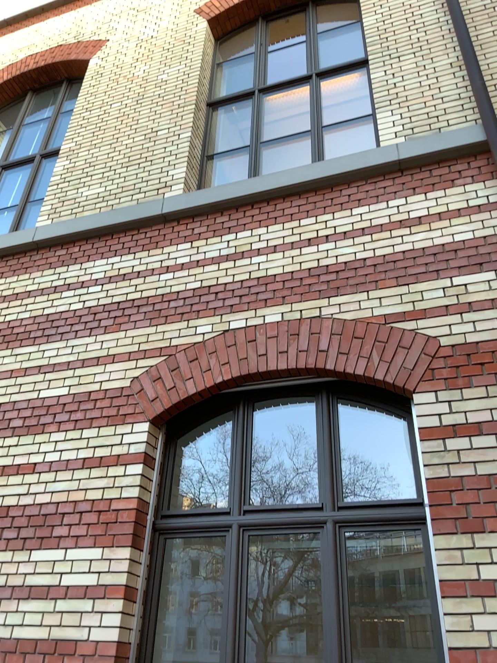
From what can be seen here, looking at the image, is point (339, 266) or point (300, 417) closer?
point (339, 266)

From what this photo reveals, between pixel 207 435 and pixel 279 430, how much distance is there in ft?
2.55

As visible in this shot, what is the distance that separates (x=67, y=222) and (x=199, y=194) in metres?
1.29

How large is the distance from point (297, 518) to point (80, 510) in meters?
1.36

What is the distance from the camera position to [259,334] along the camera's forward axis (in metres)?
3.72

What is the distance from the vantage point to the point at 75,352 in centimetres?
419

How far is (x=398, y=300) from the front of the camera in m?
3.51

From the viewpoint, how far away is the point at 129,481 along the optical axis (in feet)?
11.3

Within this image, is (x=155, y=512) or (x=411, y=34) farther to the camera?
(x=411, y=34)

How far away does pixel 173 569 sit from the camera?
3818 millimetres

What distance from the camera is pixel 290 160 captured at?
4.88m

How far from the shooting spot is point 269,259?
4082 mm

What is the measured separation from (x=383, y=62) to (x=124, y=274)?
2.90 metres

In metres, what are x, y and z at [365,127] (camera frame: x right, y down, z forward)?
(0.98, -1.65, 4.59)

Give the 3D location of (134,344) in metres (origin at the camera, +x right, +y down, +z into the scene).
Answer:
(-0.83, 0.15, 4.05)

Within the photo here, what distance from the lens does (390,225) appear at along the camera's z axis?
3.88m

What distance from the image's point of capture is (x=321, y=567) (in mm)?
3078

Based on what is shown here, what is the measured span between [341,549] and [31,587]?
1.85 m

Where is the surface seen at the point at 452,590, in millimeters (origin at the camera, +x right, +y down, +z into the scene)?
(977, 1263, 2615)

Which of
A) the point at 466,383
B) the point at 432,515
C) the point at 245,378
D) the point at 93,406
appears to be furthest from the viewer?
the point at 93,406

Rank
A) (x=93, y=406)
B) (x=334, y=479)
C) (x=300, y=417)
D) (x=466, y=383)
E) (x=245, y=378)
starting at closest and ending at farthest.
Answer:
(x=466, y=383) → (x=334, y=479) → (x=245, y=378) → (x=93, y=406) → (x=300, y=417)

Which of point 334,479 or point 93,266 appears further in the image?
point 93,266

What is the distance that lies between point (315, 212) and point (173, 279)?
121cm
